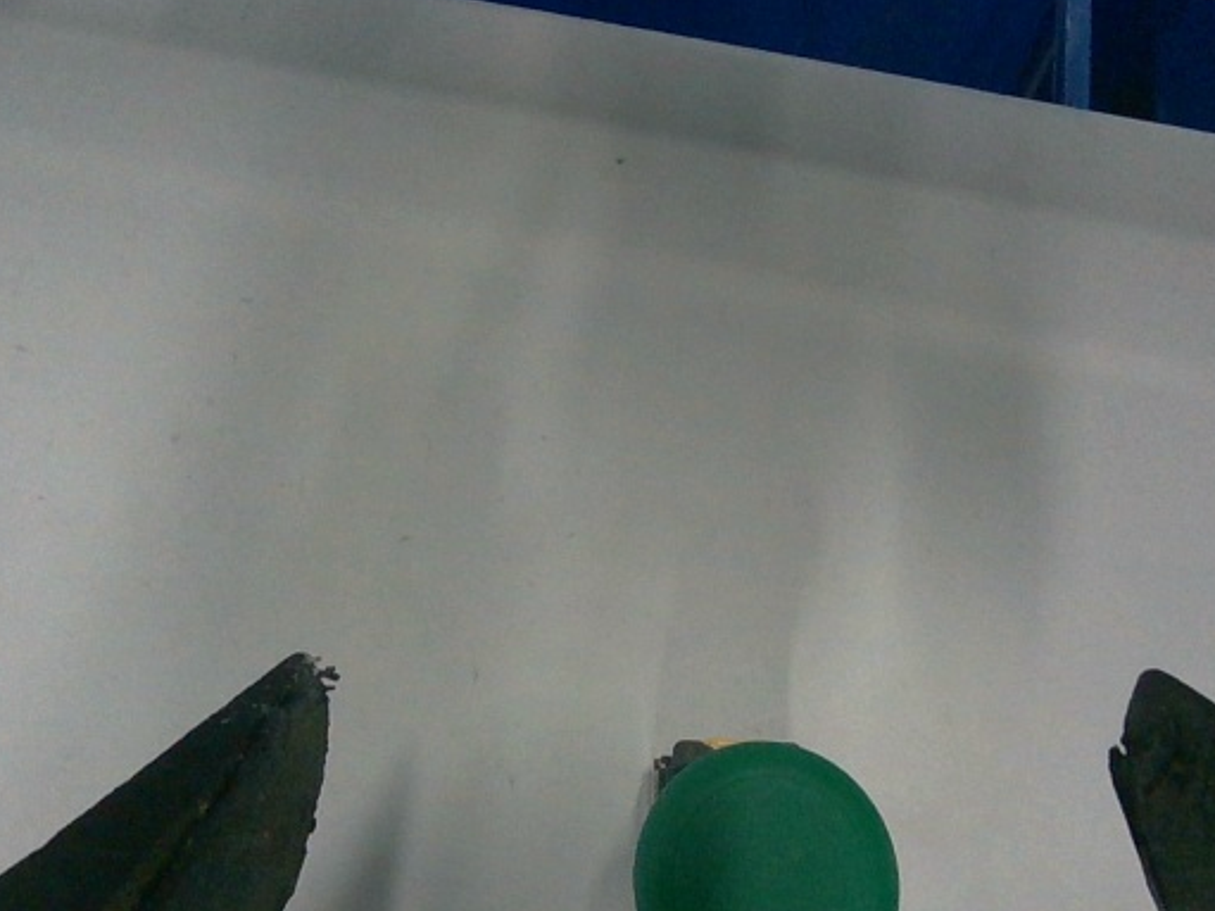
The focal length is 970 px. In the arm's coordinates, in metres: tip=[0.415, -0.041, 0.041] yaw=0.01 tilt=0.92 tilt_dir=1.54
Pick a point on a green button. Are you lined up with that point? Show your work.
Green button: pixel (766, 881)
Spot straight below the gripper: (683, 751)
Gap right in the image ≈ 0.012 m
Gap up in the image ≈ -0.017 m
Image right, in the arm's axes = (cos(yaw), sin(yaw)) = (cos(0.01), sin(0.01)) = (1.000, 0.010)
Image up, in the arm's axes = (-sin(yaw), cos(yaw)) = (-0.010, 1.000)
Move = gap right * image right + gap up * image up = 0.012 * (1.000, 0.010) + (-0.017) * (-0.010, 1.000) = (0.012, -0.017) m
Goal = tip + move = (0.415, -0.041) + (0.012, -0.017) = (0.427, -0.058) m
Distance to move = sqrt(0.012^2 + (-0.017)^2) = 0.021 m
Lined up (within 0.02 m)? 0.021 >= 0.02, so no
